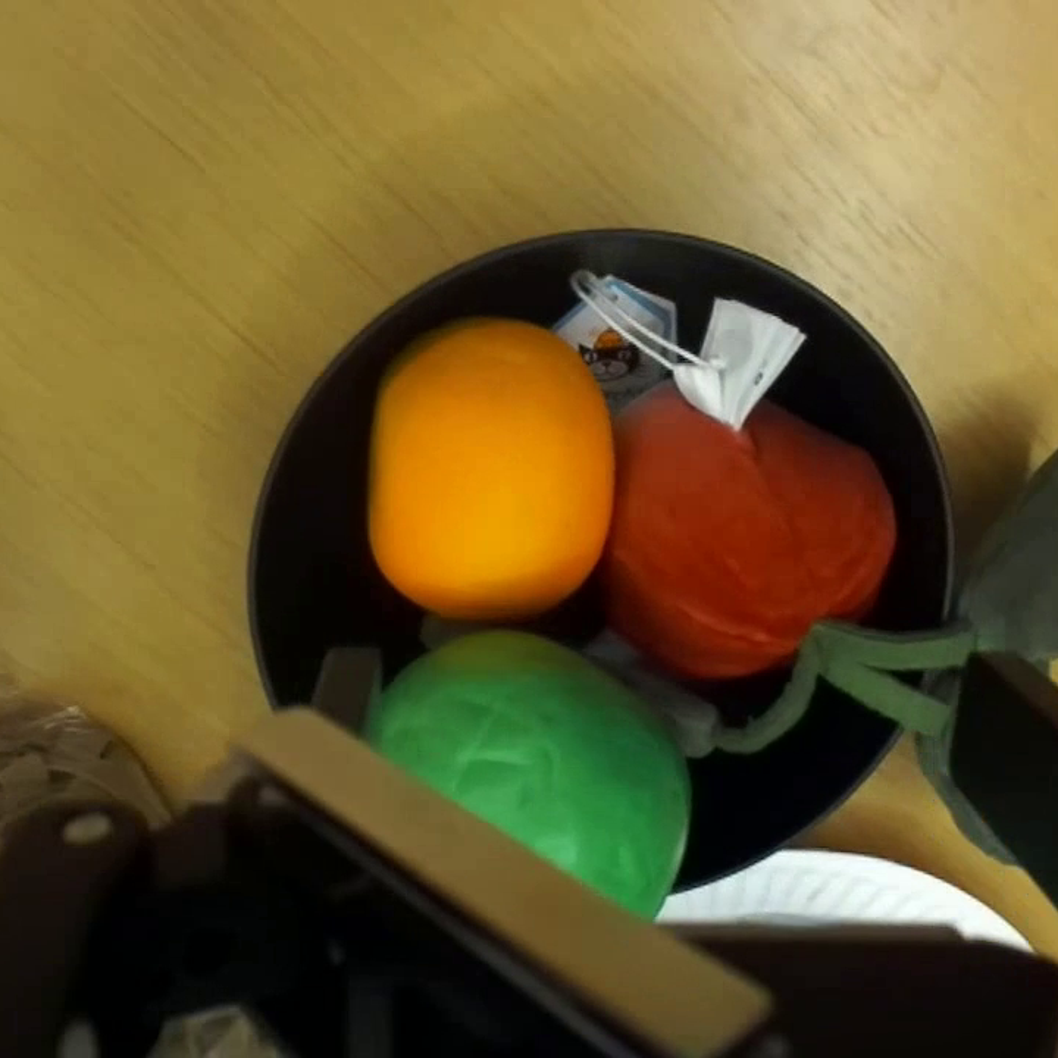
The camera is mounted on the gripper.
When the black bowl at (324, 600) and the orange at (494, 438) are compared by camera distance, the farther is the black bowl.
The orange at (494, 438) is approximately 5.7cm in width.
